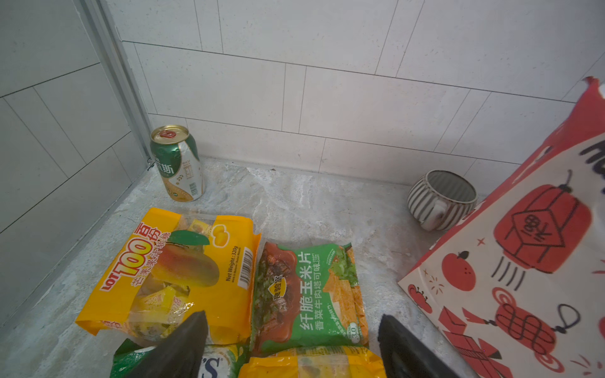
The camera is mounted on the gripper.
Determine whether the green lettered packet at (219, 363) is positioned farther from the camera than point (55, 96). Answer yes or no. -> No
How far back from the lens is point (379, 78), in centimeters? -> About 38.2 centimeters
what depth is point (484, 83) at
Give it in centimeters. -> About 37.3 centimeters
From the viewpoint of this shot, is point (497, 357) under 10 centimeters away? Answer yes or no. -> No
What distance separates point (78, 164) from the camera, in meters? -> About 0.326 meters
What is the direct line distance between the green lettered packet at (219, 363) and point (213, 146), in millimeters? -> About 416 millimeters
